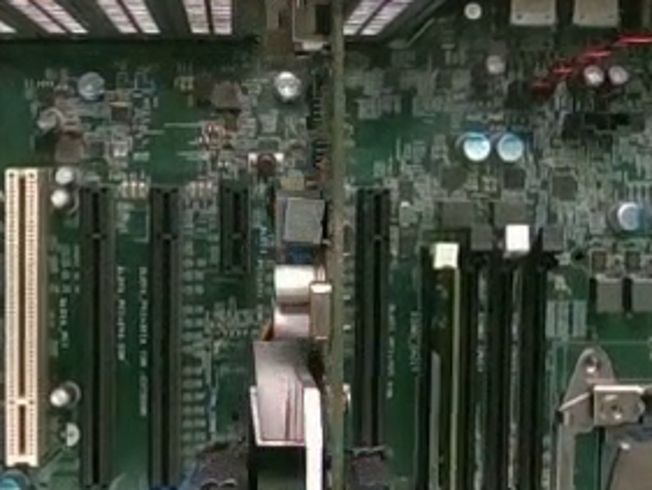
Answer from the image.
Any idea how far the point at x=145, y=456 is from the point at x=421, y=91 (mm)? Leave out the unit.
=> 137
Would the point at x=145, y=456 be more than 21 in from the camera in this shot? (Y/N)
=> N
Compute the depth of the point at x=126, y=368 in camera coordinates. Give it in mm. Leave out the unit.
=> 271
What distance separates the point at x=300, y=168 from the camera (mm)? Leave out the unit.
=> 274
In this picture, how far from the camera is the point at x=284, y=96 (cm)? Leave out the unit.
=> 27.0
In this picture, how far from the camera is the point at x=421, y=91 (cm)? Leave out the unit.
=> 27.5
